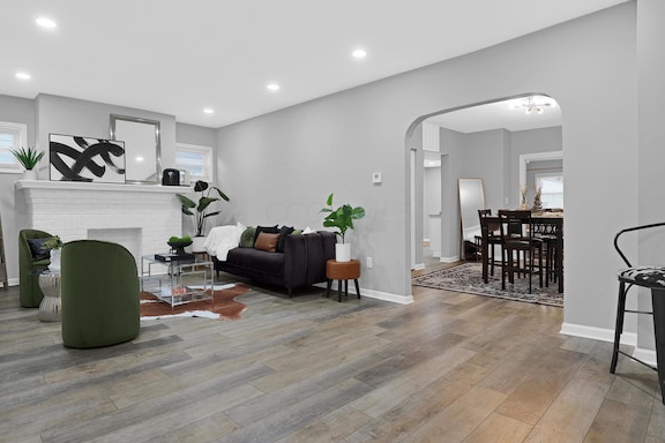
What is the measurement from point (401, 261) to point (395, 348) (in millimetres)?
1602

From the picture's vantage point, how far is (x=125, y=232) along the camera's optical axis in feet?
20.1

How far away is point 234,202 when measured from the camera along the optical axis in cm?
702

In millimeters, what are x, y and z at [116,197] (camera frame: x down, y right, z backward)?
(-356, -3209, -5854)

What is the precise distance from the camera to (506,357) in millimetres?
2742

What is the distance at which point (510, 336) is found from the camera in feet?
10.4

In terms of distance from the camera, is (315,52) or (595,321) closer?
(595,321)

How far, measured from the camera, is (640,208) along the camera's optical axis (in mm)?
2579

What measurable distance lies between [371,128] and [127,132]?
3.83m

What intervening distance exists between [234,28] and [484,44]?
225 cm

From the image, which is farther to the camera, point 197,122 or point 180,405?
point 197,122

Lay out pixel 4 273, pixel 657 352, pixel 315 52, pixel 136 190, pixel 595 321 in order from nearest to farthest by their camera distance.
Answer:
pixel 657 352 → pixel 595 321 → pixel 315 52 → pixel 4 273 → pixel 136 190

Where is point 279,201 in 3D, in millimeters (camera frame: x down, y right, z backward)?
(-314, -804, -6022)

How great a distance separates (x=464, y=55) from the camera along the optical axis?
12.4 feet

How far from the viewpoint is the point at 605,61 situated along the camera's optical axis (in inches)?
115

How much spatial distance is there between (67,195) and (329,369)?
481cm

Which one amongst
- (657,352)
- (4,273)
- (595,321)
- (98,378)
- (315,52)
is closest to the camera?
(657,352)

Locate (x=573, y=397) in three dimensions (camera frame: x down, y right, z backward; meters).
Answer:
(0.96, 1.31, -2.14)

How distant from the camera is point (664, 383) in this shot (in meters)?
2.03

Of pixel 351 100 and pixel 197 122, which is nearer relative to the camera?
pixel 351 100

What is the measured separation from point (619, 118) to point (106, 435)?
3.76 meters

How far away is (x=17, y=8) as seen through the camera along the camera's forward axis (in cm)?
301

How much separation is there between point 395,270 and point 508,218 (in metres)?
1.79
